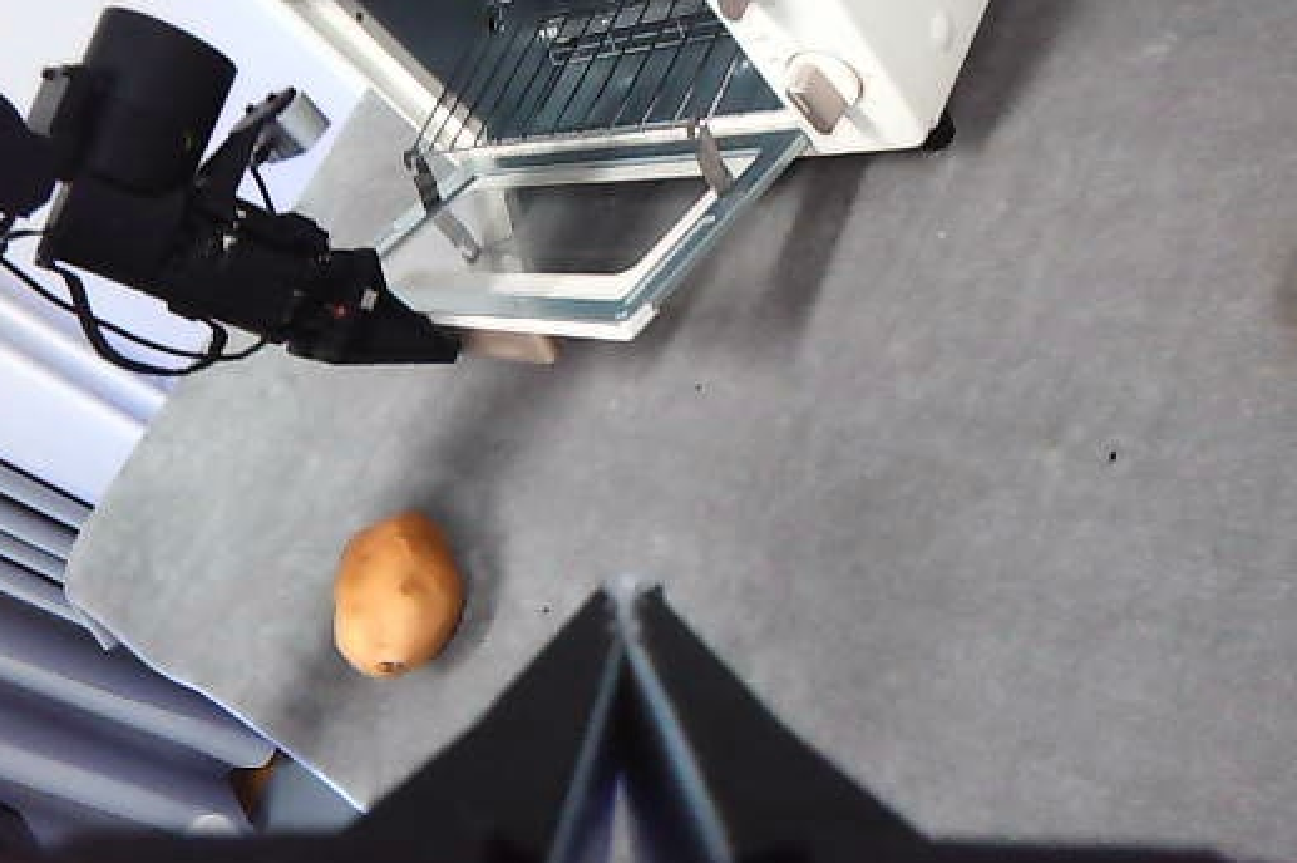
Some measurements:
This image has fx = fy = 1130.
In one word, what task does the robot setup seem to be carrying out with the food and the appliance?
Cooking
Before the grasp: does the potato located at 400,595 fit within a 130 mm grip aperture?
yes
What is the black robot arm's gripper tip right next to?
The gripper tip is next to the handle of the open oven door.
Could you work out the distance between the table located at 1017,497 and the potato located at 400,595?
298 mm or so.
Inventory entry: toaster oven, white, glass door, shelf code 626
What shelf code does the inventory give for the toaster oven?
The toaster oven's shelf code is 626.
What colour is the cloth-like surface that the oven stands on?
Grey
